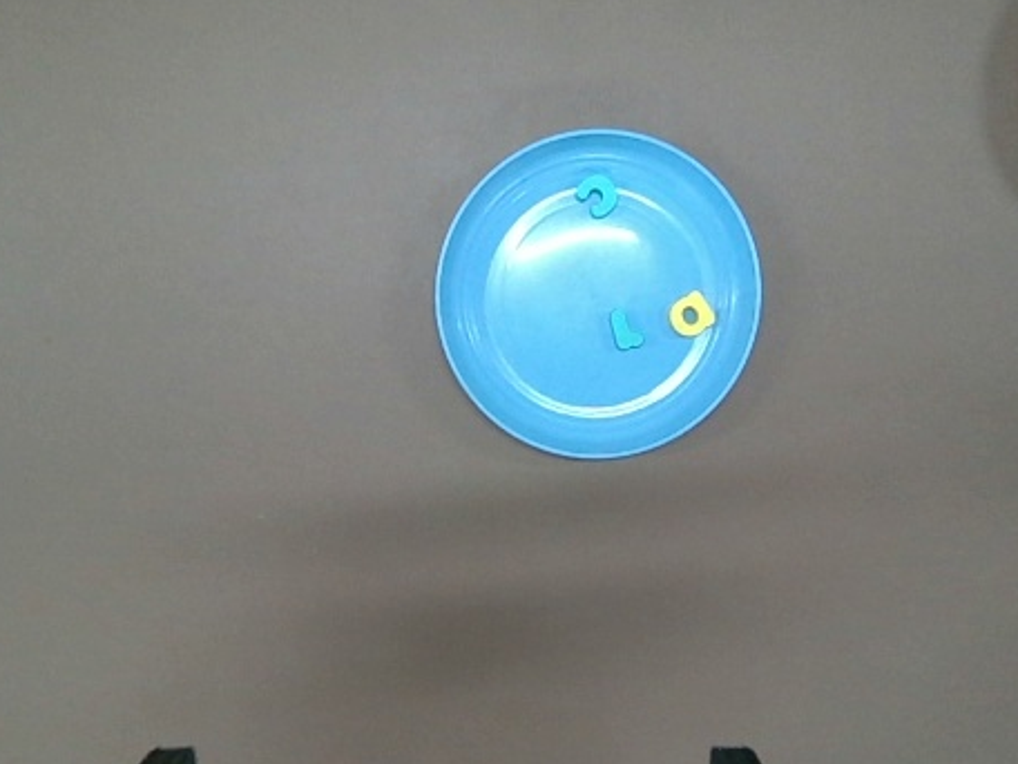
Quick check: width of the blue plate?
~197 millimetres.
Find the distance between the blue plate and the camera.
~541 millimetres.
